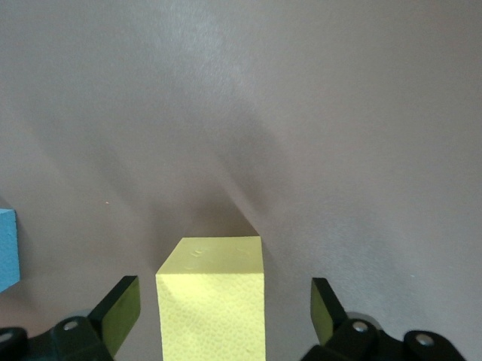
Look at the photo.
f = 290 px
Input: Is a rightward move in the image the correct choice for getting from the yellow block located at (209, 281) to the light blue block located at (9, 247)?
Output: no
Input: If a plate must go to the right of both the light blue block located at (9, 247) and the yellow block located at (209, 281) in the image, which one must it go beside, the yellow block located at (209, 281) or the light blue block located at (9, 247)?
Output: the yellow block
